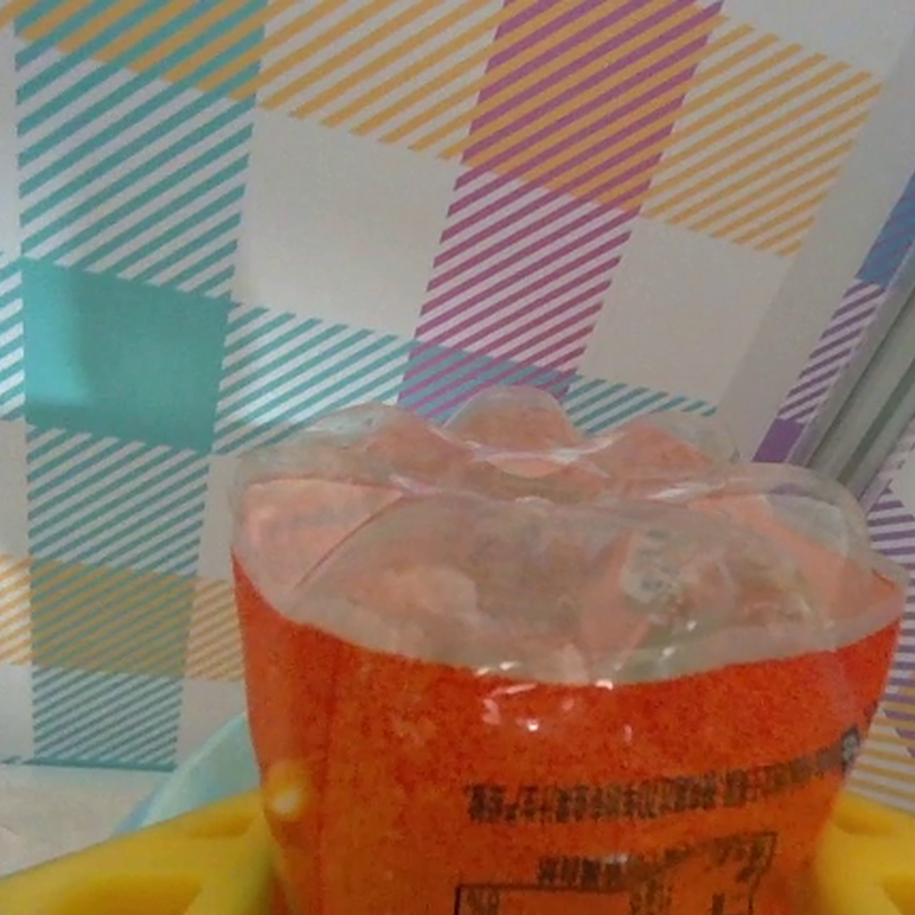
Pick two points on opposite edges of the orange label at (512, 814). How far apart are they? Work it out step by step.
Actual size ≈ 4.2 cm
Edges: (265, 792), (815, 841)
Apparent size = √((815 − 265)² + (841 − 792)²) = 552 px
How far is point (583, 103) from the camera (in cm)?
36.1
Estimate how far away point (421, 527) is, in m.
0.068
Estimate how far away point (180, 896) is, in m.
0.069
